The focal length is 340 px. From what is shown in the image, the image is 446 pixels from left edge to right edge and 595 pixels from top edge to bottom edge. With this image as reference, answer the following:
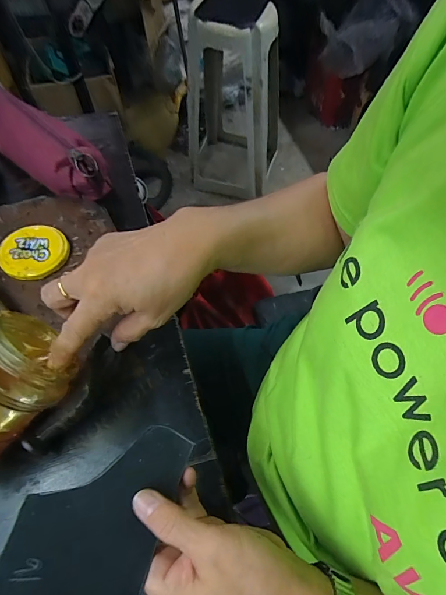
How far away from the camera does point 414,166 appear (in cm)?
18.8

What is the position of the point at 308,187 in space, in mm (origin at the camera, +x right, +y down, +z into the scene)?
(87, -101, 349)

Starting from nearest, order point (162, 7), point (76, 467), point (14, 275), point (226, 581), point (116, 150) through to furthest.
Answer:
point (226, 581) < point (76, 467) < point (14, 275) < point (116, 150) < point (162, 7)

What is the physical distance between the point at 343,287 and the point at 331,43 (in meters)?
1.580

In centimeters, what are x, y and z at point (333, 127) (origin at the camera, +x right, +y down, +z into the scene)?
(56.3, -80.2, 181.0)

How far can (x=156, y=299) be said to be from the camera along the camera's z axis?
25.9 centimetres

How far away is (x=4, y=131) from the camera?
50.5 centimetres

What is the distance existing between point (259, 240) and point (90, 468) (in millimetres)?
253

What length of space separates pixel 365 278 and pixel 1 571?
0.255 meters

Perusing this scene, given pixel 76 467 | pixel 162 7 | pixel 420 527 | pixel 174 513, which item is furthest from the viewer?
pixel 162 7

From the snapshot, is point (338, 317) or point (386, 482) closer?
point (386, 482)

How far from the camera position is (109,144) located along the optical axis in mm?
564

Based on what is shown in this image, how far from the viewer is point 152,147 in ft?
6.016

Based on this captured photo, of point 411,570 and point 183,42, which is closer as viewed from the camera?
point 411,570

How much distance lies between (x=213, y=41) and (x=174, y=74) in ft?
2.286

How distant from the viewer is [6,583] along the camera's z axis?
0.157 meters

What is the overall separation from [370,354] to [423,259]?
2.26 inches

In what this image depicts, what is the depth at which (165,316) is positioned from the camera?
275 mm

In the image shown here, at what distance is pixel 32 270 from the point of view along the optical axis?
1.280 ft

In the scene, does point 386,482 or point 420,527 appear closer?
point 420,527

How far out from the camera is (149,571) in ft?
0.593

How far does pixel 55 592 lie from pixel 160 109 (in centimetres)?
185.8

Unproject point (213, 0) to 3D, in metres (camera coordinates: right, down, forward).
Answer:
(-0.011, -0.853, 1.206)
